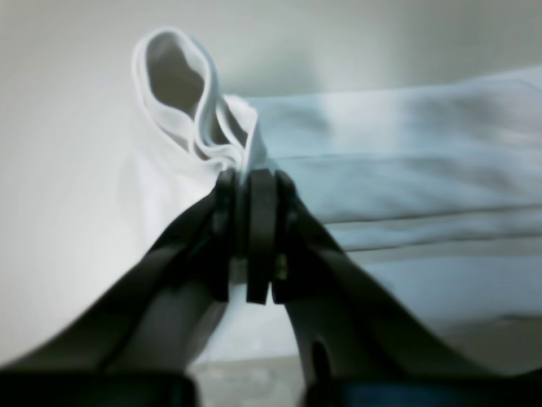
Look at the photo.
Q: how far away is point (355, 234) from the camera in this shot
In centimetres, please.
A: 19.7 cm
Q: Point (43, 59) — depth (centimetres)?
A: 21.1 cm
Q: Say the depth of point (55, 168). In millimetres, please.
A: 211 mm
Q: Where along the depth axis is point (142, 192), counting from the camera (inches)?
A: 8.3 in
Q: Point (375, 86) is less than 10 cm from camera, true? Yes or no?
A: no
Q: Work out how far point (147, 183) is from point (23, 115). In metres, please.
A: 0.102 m
